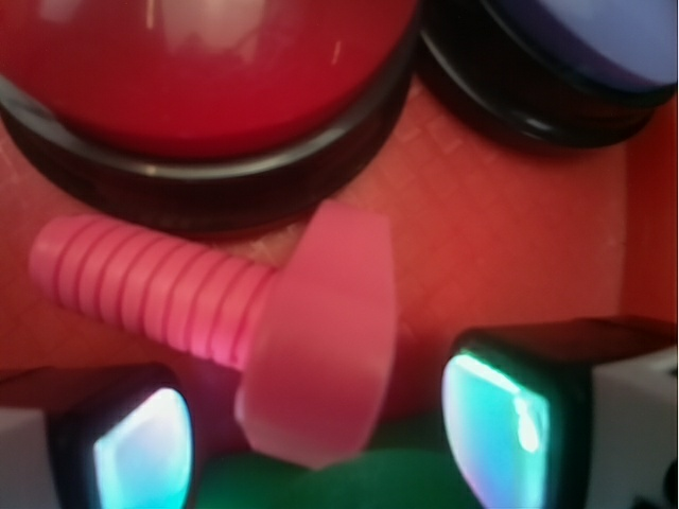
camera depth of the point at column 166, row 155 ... 50 millimeters
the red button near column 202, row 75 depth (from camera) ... 45 millimeters
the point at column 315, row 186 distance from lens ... 67 millimeters
